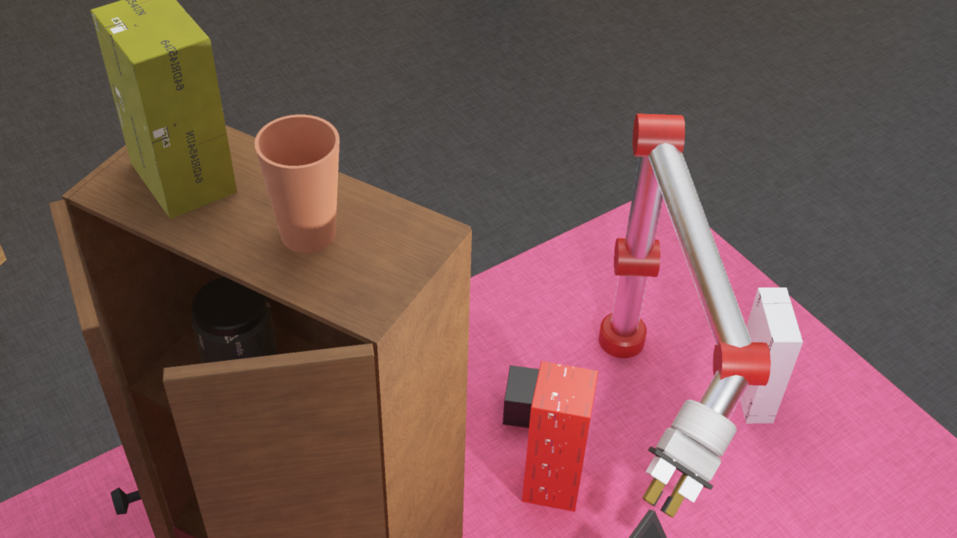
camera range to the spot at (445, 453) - 3.9 ft
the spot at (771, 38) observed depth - 10.8 ft
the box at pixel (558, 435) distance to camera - 4.4 ft
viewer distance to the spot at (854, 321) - 8.3 ft
